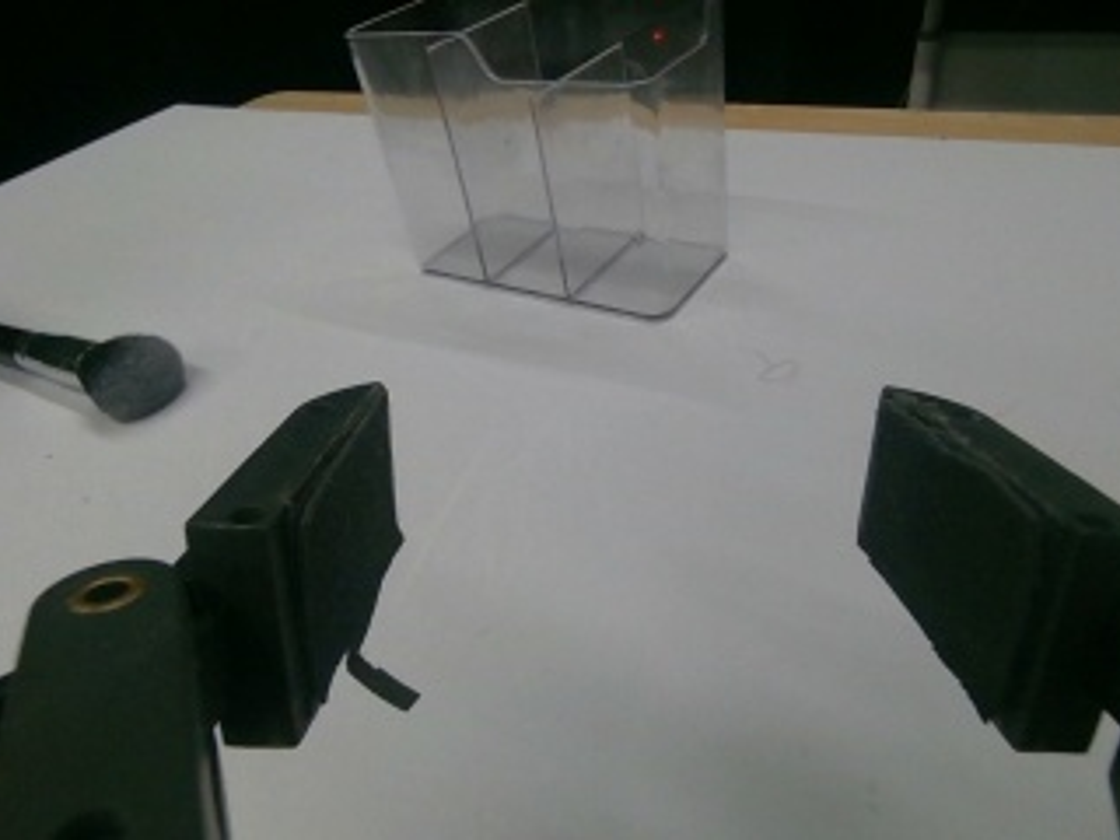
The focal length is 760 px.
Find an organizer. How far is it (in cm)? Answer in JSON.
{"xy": [547, 99], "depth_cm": 24.4}
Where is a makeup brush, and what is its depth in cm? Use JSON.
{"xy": [124, 369], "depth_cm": 27.9}
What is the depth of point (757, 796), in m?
0.150
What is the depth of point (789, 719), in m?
0.161
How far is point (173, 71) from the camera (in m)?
1.007
